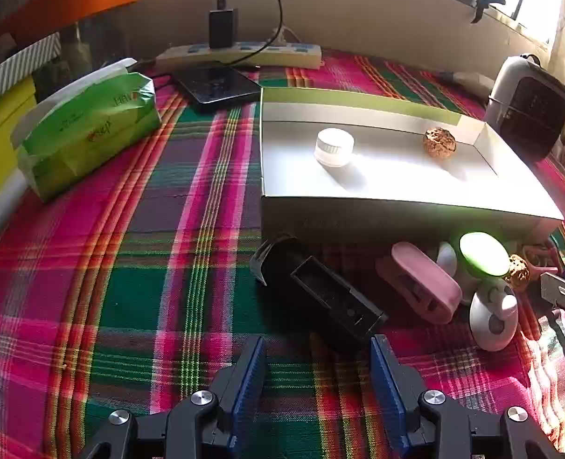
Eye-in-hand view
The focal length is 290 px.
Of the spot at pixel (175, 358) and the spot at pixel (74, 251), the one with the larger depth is the spot at pixel (74, 251).
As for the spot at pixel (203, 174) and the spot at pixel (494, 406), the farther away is the spot at pixel (203, 174).
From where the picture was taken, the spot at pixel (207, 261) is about 15cm away.
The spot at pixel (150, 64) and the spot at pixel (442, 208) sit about 51cm from each other.
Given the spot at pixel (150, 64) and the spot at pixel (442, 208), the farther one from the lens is the spot at pixel (150, 64).
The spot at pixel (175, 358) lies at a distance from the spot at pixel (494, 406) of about 17cm.
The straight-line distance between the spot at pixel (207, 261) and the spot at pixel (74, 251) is 10cm.
